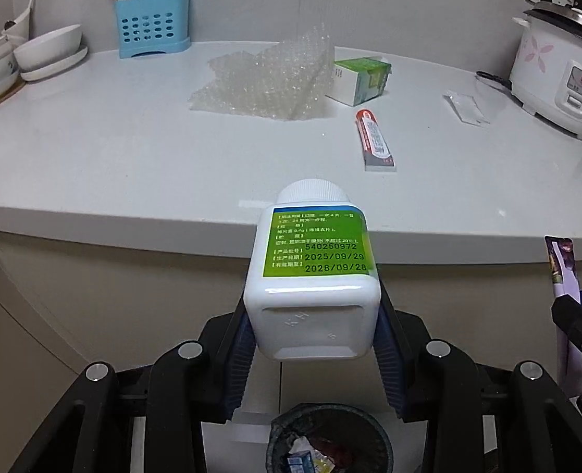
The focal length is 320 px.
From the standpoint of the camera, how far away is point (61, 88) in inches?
16.98

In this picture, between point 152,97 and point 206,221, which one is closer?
point 206,221

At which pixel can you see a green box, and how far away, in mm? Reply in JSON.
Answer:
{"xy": [362, 81], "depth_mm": 348}

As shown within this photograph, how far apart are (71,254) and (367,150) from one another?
32.2 cm

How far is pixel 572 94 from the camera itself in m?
0.359

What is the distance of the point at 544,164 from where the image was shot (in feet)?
1.054

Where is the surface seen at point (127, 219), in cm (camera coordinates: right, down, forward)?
(-12.5, -1.2, 22.4)

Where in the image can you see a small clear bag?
(464,107)

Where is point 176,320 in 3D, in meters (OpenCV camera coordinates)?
(-0.141, 0.104, 0.369)

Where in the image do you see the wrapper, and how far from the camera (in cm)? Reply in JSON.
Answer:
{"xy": [561, 271], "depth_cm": 14.0}

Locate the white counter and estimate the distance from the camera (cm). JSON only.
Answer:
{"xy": [107, 144], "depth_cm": 29.2}

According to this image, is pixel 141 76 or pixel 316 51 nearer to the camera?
pixel 316 51

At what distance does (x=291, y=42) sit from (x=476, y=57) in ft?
1.701

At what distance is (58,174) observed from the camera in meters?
0.255

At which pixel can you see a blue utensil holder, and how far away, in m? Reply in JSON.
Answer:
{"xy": [151, 24], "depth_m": 0.489}

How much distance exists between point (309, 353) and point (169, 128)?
0.964ft

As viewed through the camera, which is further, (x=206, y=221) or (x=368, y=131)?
(x=368, y=131)

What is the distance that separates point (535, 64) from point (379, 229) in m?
0.524

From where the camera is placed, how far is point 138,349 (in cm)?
46.0

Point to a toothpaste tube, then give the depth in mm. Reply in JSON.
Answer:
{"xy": [375, 138], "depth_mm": 290}

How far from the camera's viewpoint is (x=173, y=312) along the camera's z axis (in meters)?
0.354

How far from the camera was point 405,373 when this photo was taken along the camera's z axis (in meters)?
0.069

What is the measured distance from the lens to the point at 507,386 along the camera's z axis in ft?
0.201
